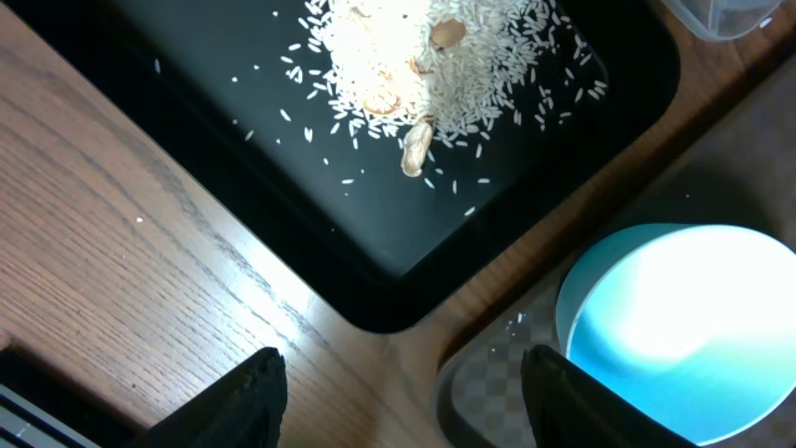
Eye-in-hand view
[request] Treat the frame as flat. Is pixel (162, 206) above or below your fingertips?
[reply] Above.
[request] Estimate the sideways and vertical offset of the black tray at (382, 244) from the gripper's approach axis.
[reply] 1.0 centimetres left, then 3.7 centimetres down.
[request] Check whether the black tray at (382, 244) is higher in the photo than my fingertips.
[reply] Yes.
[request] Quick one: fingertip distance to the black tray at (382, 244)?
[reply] 13.2 centimetres.
